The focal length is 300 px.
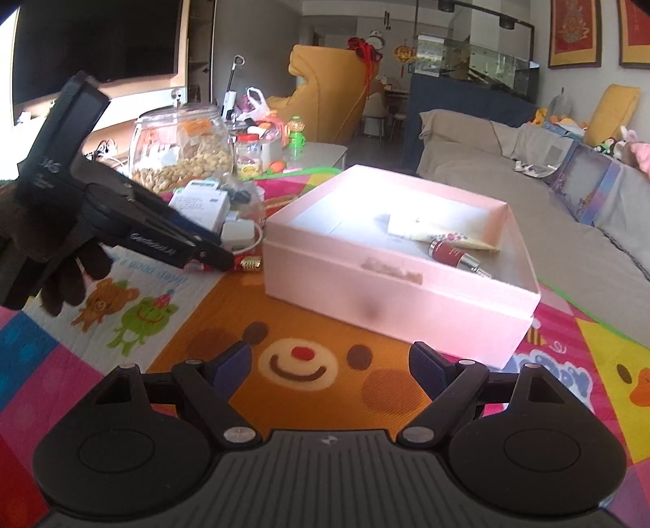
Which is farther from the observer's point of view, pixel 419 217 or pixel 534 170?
pixel 534 170

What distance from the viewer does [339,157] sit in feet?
3.829

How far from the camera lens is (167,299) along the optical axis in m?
0.231

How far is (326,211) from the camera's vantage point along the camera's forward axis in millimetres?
303

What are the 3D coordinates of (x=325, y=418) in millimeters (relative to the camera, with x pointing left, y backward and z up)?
(2, -158, -83)

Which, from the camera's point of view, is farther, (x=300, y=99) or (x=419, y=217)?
(x=300, y=99)

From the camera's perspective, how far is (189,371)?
81mm

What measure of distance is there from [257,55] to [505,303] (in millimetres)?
4218

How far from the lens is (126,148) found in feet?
6.467

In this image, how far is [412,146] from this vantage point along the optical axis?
2.014 metres

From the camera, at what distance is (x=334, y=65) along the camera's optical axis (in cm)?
158.2

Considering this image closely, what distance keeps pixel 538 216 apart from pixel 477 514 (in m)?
0.917

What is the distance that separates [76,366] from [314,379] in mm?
178

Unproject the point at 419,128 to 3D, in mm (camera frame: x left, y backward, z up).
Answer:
(-654, -1939, 1047)

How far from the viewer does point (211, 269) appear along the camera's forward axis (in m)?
0.271

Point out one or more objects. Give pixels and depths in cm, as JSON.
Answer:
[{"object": "lipstick", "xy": [451, 254], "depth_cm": 28.7}, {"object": "tube", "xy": [431, 230], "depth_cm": 32.1}]

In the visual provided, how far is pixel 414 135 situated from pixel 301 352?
215.6cm

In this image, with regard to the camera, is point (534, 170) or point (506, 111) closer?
point (534, 170)
